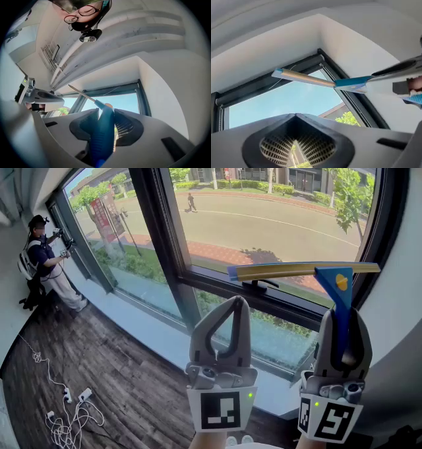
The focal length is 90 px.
further back: the spot at pixel (293, 49) or the spot at pixel (292, 129) - The spot at pixel (293, 49).
nearer item, the spot at pixel (330, 138) vs the spot at pixel (301, 57) - The spot at pixel (330, 138).
measured distance the spot at pixel (293, 49) to the spot at pixel (330, 138) - 53.6 cm.
distance from camera to the spot at pixel (310, 125) - 8.5 cm.
estimated depth of the spot at pixel (239, 12) - 27.0 cm.
the spot at pixel (238, 63) camera distance - 38.1 cm.
